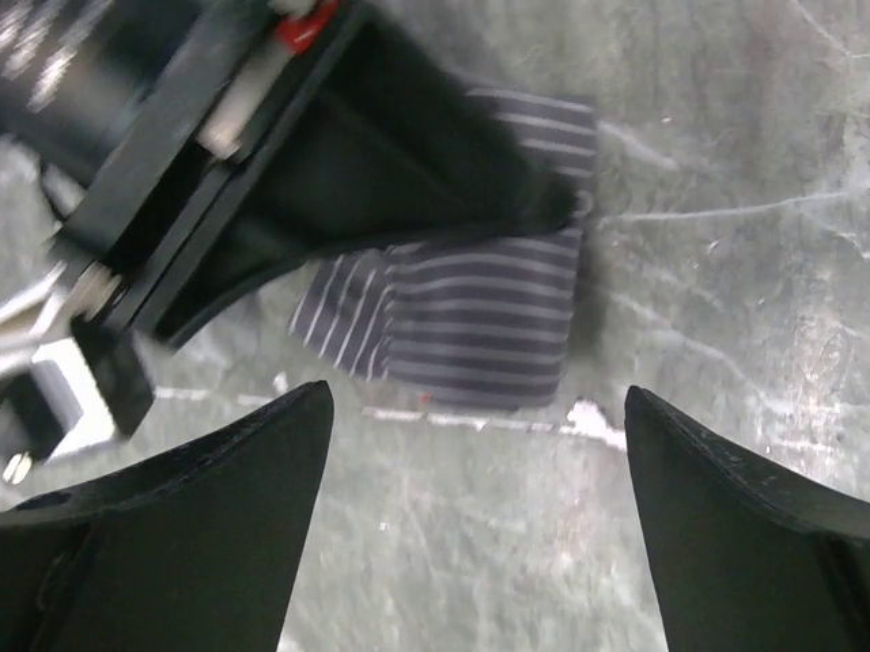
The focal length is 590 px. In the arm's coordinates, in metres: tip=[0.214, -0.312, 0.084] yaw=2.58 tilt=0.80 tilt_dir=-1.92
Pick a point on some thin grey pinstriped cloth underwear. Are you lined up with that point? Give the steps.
Thin grey pinstriped cloth underwear: at (441, 318)
Going straight down, the gripper lands at: (506, 374)
Error right in the picture ~ -0.020 m
Error up in the picture ~ 0.017 m
Picture right, in the arm's axes = (cos(yaw), sin(yaw)) = (cos(2.58), sin(2.58)) = (-0.846, 0.533)
Picture up, in the arm's axes = (-sin(yaw), cos(yaw)) = (-0.533, -0.846)
Move = error right * picture right + error up * picture up = -0.020 * (-0.846, 0.533) + 0.017 * (-0.533, -0.846) = (0.008, -0.025) m
Goal = tip + move = (0.214, -0.312) + (0.008, -0.025) = (0.222, -0.337) m
Distance to move = sqrt(0.008**2 + (-0.025)**2) = 0.026 m
Lined up (within 0.02 m)? 0.026 >= 0.02, so no
